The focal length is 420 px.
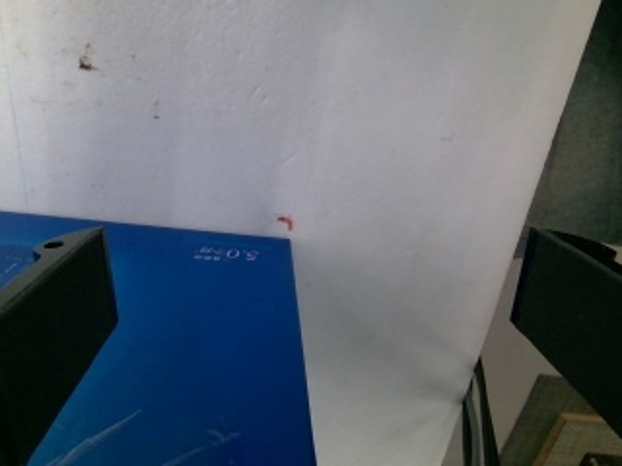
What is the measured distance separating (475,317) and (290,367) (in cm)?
18.2

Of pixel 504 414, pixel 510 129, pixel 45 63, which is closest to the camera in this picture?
pixel 45 63

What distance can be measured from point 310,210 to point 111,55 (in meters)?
0.13

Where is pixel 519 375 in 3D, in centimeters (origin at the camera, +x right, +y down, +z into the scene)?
(53.0, 36.5, 111.8)

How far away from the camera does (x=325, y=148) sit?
0.775 ft

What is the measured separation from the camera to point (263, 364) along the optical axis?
15.0 centimetres

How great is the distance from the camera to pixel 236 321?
0.17 m

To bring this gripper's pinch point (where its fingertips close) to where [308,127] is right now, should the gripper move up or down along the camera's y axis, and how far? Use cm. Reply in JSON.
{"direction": "up", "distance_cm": 6.5}

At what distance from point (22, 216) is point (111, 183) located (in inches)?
2.16

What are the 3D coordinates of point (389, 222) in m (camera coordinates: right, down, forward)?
(0.046, -0.006, 0.257)

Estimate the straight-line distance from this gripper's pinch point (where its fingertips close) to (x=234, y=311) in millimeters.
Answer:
74

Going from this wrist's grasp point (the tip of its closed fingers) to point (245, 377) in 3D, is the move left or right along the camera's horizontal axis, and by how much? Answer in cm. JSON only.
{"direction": "left", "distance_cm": 2.2}

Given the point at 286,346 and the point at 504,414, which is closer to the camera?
the point at 286,346

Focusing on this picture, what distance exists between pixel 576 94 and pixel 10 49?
403 mm

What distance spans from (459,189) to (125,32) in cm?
20.1

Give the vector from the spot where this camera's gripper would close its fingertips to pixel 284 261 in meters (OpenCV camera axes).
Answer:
(-0.015, 0.008, 0.112)

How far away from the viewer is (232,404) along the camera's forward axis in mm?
130

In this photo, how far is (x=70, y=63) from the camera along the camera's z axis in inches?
8.08

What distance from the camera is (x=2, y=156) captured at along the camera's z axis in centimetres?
21.8

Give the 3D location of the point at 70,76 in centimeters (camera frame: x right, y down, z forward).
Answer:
(-12.4, -8.1, 20.8)

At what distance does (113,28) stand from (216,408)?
0.611 feet

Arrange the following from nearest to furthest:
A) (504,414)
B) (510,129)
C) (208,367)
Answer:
(208,367), (510,129), (504,414)

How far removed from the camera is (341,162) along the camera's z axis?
9.45 inches

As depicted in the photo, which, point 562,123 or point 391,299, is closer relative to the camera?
point 391,299

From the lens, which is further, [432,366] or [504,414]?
[504,414]

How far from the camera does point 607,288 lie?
0.08 m

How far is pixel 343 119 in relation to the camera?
0.759 feet
